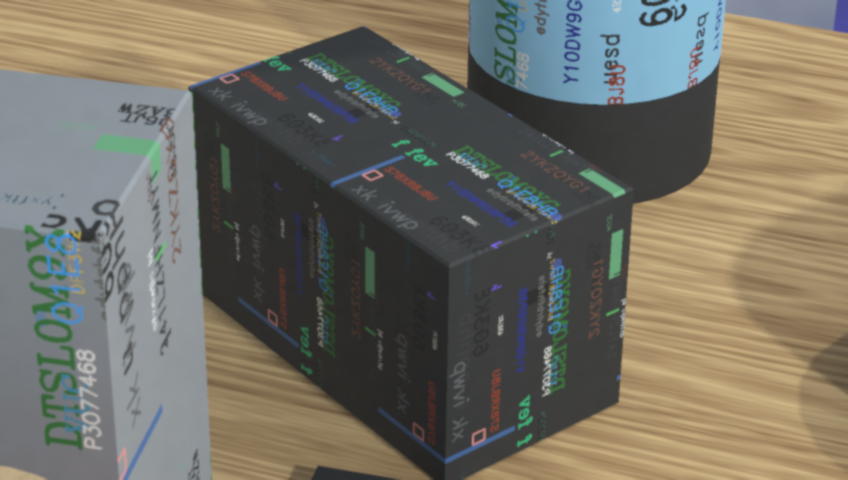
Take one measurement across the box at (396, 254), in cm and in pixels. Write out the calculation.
Real size ≈ 9.9 cm
Edge pixels: (318, 385), (489, 102)
Size in the image = sqrt((489 - 318)^2 + (385 - 102)^2) = 331 px
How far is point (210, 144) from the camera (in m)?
0.68
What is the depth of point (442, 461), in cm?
63.2
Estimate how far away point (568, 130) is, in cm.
75.2
